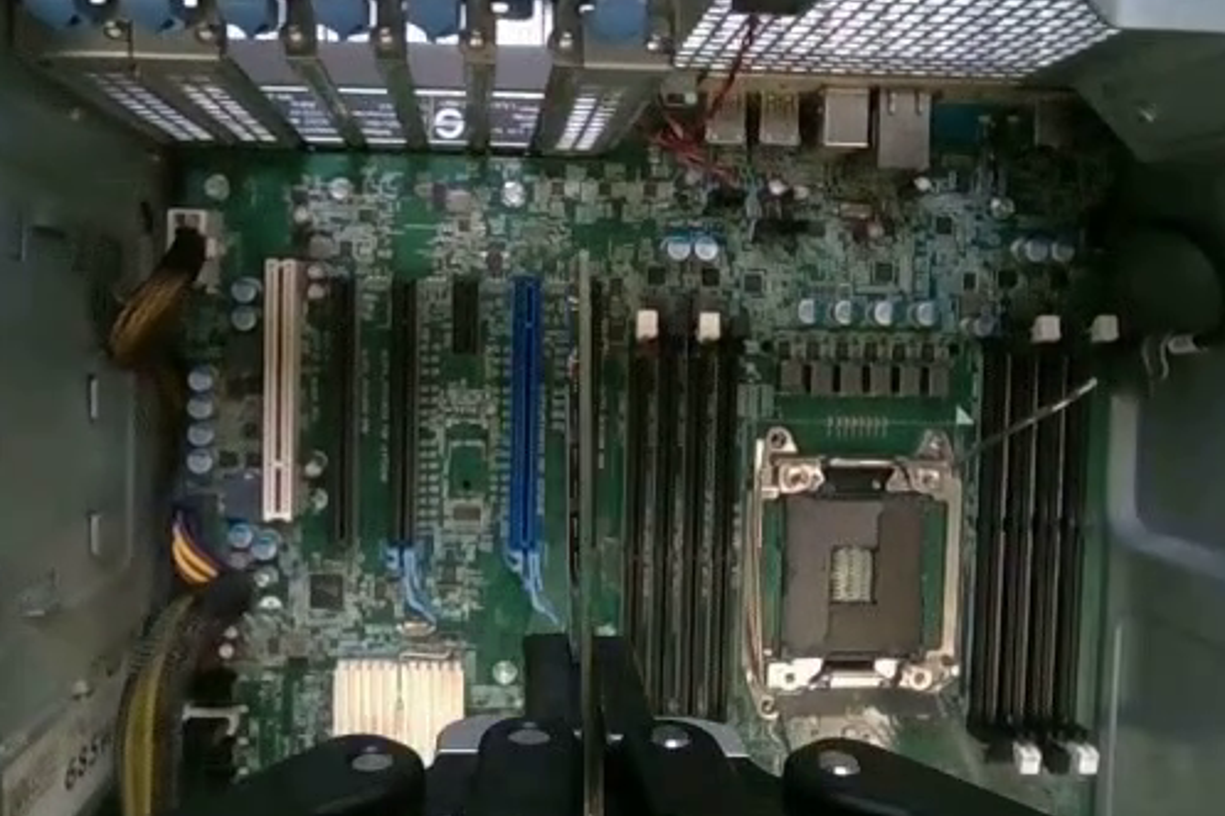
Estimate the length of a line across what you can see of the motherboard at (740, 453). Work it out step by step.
Physical size: about 31.2 cm
Endpoints: (184, 443), (1093, 460)
Size in the image = sqrt((1093 - 184)^2 + (460 - 443)^2) = 909 px
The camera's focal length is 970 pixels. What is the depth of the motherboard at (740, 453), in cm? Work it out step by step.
Distance from the camera = focal length * physical size / size in the image = 970 * 31.2 / 909 = 33.3 cm
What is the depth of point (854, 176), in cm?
33.3
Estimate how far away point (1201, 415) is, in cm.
30.3
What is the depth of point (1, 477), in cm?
22.0
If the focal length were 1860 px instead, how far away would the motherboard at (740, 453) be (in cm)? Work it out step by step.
Distance from the camera = focal length * physical size / size in the image = 1860 * 31.2 / 909 = 63.8 cm
